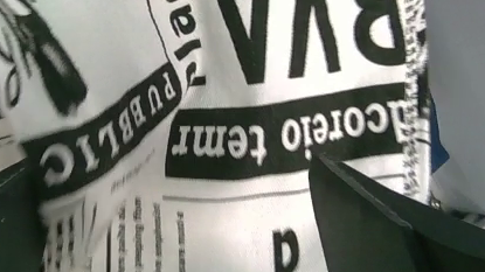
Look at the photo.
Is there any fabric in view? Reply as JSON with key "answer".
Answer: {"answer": "yes"}
Does the point @ (282, 61) appear on the left or right relative to the tool tip?
Answer: right
Along the approach axis only, how far from the fingertips to the point @ (282, 61)?
Answer: 5.8 centimetres
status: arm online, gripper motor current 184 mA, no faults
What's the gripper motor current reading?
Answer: 184 mA
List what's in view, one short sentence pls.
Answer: A white cloth with black newspaper-style print, dark gripper fingers and a plain grey surface behind.
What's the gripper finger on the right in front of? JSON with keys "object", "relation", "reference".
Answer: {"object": "right gripper finger", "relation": "in front of", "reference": "printed cloth"}
